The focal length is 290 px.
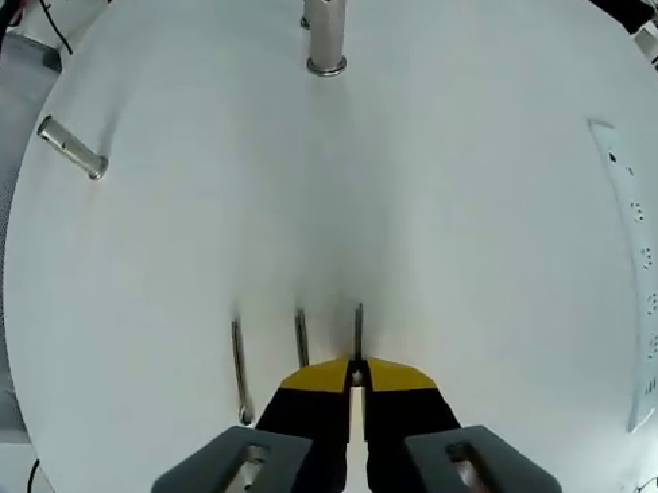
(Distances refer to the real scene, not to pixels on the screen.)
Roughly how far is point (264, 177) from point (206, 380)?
0.357 ft

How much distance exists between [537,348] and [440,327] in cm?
6.6

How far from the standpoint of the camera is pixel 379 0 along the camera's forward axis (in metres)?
0.18

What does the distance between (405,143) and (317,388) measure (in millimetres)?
129

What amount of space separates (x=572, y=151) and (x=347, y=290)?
198 millimetres

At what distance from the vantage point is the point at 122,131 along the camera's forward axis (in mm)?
153

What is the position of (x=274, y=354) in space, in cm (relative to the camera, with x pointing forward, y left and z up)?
(12.5, 2.6, -5.1)

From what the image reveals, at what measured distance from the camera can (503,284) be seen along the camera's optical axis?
5.12 inches

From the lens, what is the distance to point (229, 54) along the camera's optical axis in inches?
6.48

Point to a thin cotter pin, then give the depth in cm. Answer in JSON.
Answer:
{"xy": [359, 333], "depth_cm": 12.7}

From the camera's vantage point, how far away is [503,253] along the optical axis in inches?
5.26

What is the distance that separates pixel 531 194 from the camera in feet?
0.46

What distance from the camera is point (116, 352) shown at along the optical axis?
0.406ft

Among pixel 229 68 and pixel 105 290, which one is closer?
pixel 105 290

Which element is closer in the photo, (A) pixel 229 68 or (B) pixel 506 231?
(B) pixel 506 231

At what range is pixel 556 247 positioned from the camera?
0.13 meters

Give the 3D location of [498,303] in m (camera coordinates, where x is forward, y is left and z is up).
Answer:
(0.128, -0.088, -0.031)

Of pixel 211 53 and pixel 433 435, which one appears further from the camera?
pixel 211 53
